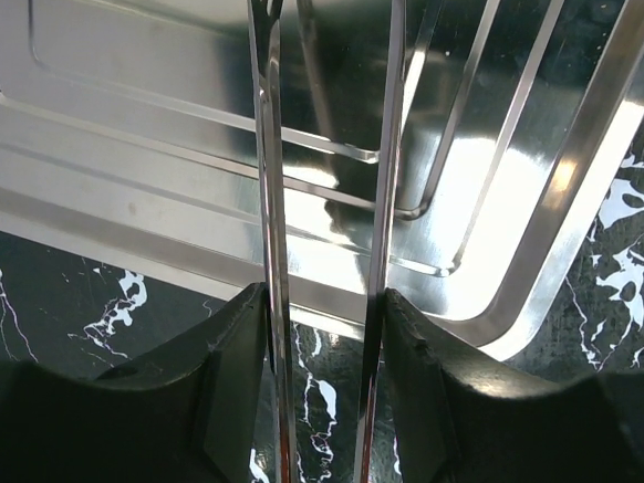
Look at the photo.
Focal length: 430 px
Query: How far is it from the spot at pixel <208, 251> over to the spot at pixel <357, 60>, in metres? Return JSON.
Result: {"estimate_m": 0.116}
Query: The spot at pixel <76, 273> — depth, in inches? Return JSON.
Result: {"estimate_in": 9.7}
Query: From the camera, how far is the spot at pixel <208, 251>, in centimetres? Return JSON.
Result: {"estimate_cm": 22.1}
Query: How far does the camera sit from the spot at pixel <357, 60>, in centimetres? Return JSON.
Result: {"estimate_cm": 17.8}
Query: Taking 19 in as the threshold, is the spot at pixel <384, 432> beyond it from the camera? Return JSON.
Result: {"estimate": false}
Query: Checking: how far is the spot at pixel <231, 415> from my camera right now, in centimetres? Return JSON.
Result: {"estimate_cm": 9.4}
